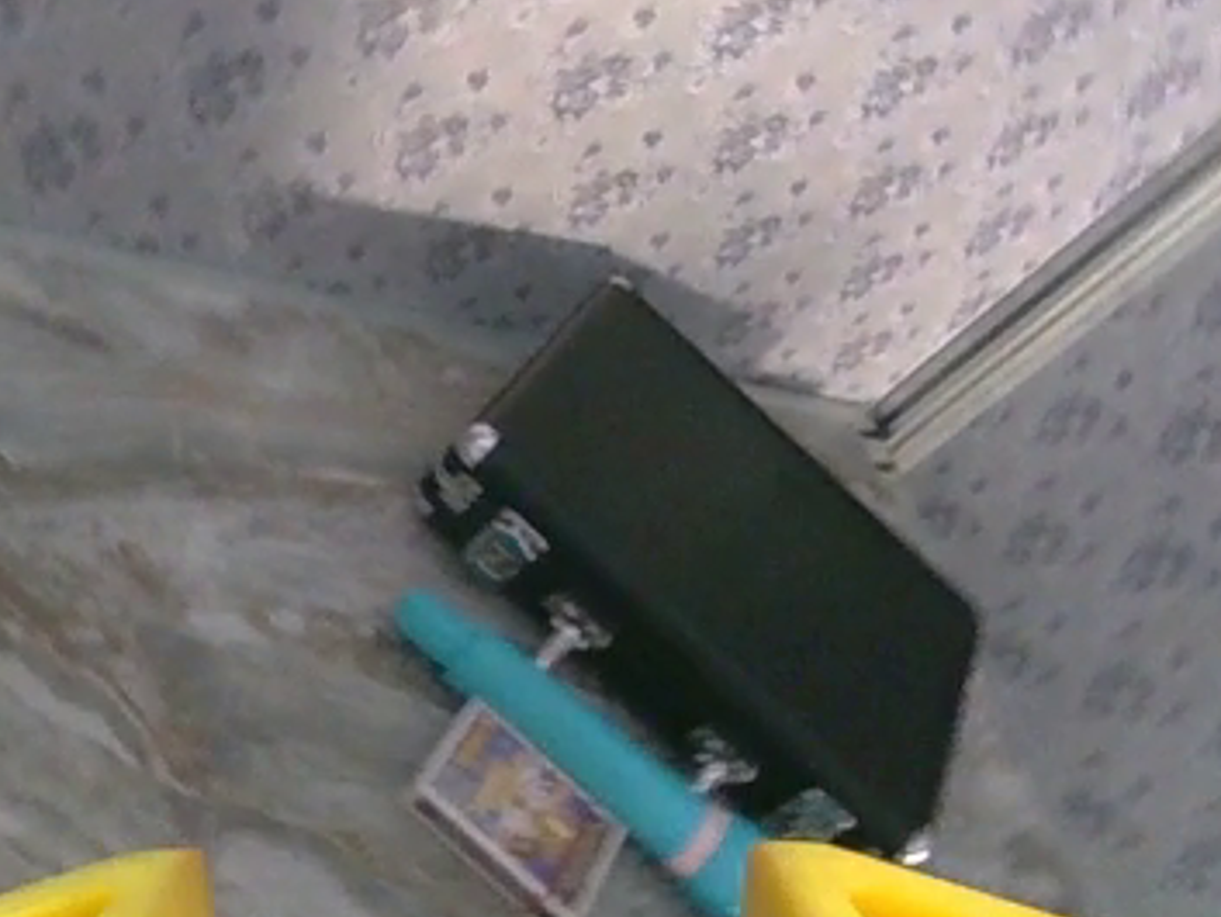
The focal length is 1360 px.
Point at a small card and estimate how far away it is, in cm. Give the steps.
Position in the image: (492, 797)
Edge pixels: (437, 748), (598, 890)
Size in the image = sqrt((598 - 437)^2 + (890 - 748)^2) = 215 px
Actual size ≈ 9.2 cm
Distance = focal length * actual size / size in the image = 1360 * 9.2 / 215 = 58.2 cm
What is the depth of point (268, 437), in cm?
66.1
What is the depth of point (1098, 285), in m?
0.918
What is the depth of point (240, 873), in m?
0.517
